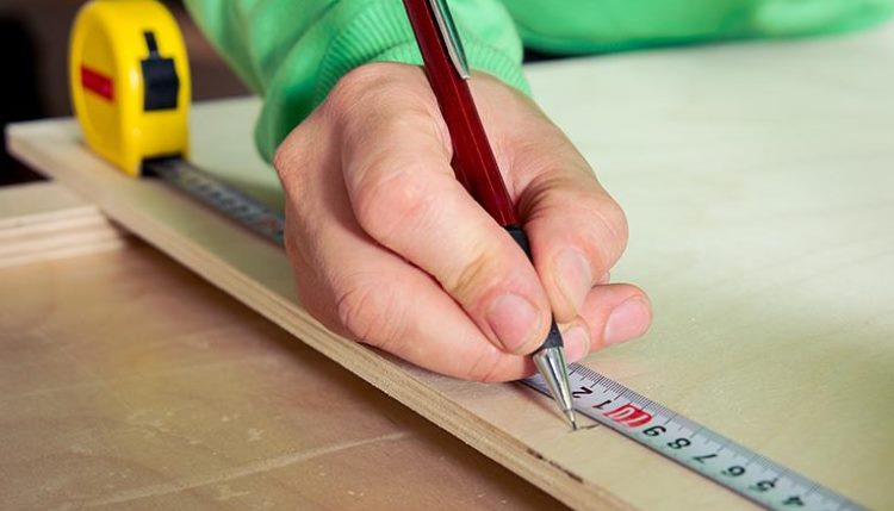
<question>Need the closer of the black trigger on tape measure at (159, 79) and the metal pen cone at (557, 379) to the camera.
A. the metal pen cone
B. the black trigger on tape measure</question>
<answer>A</answer>
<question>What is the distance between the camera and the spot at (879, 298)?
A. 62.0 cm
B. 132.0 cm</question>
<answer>A</answer>
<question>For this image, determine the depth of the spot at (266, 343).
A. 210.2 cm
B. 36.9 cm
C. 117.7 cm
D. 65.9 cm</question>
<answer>D</answer>
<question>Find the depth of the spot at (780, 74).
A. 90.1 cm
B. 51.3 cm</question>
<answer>A</answer>
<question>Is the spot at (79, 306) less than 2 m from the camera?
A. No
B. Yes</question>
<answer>B</answer>
